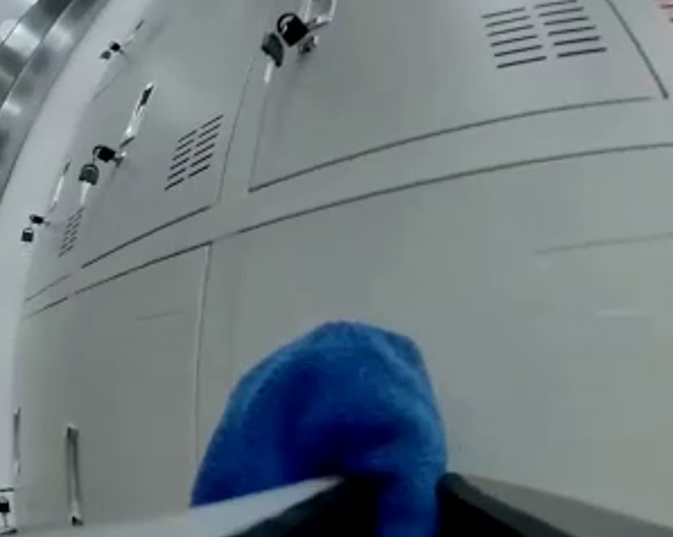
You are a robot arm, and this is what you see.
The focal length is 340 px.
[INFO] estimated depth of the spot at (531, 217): 0.136 m
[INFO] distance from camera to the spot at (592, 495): 0.088 m
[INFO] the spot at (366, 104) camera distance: 0.213 m
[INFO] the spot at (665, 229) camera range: 0.103 m
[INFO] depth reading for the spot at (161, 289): 0.265 m
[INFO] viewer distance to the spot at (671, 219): 0.102 m
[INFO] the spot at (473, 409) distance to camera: 0.124 m
